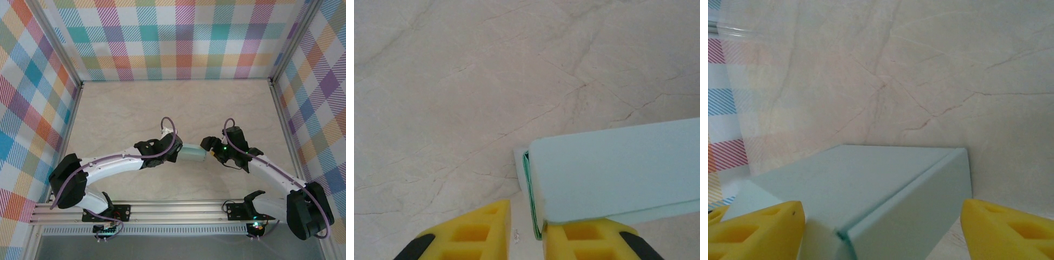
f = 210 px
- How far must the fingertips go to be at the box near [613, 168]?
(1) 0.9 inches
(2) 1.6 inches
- 2
